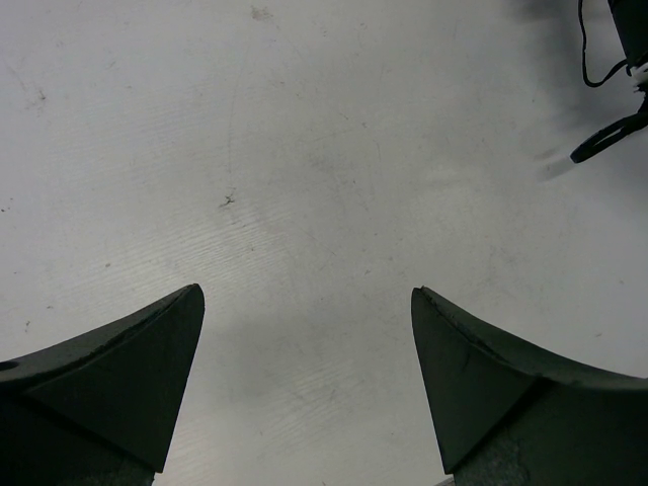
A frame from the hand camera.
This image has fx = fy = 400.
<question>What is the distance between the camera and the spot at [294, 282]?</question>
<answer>Estimated at 13.1 inches.</answer>
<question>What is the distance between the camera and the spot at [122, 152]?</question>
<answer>Estimated at 12.6 inches.</answer>
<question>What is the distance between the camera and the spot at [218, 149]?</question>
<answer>Estimated at 13.1 inches.</answer>
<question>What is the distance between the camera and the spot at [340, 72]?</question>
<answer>Estimated at 14.0 inches.</answer>
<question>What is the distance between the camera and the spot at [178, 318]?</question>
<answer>Estimated at 4.9 inches.</answer>
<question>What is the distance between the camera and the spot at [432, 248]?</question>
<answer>Estimated at 14.0 inches.</answer>
